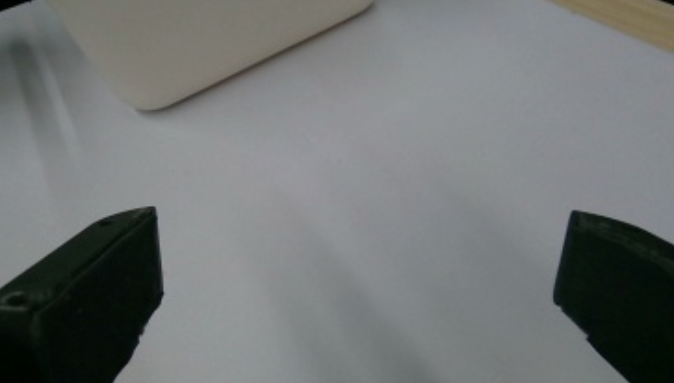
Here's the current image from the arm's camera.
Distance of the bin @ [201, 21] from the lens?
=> That's 270 millimeters.
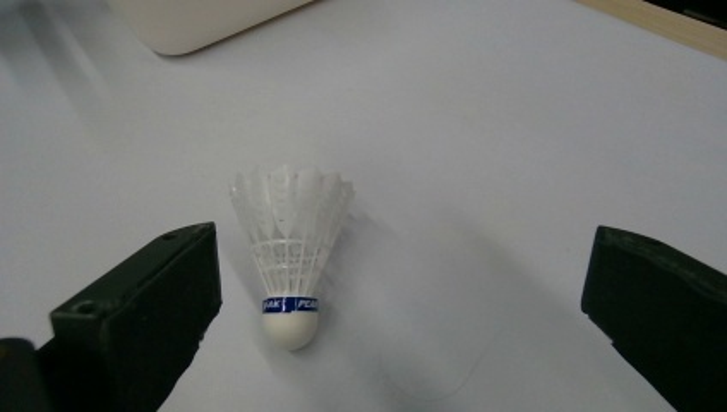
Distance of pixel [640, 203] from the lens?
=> That's 214 millimeters.
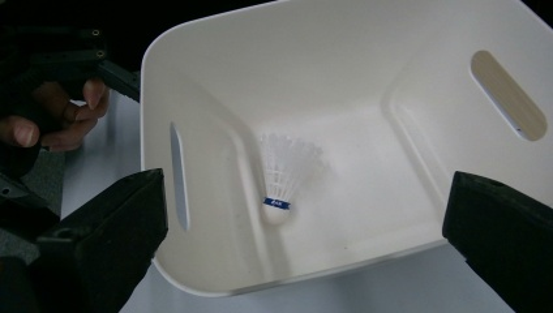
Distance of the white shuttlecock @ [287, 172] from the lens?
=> That's 292 millimeters.
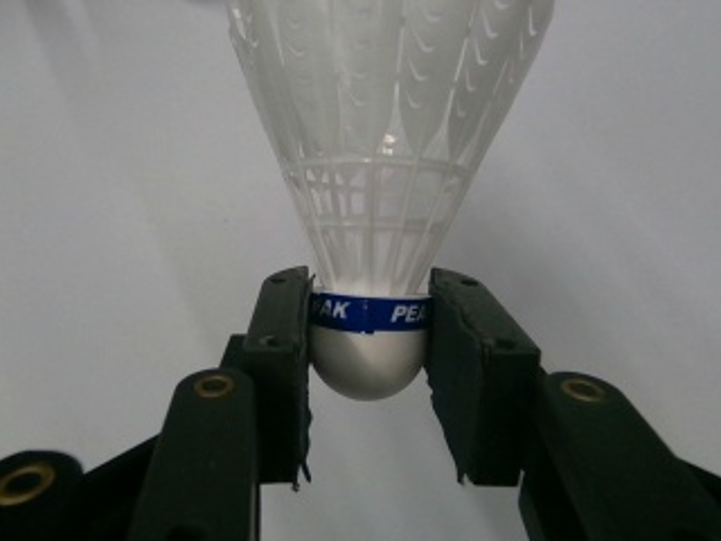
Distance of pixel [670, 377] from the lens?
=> That's 188 millimeters.
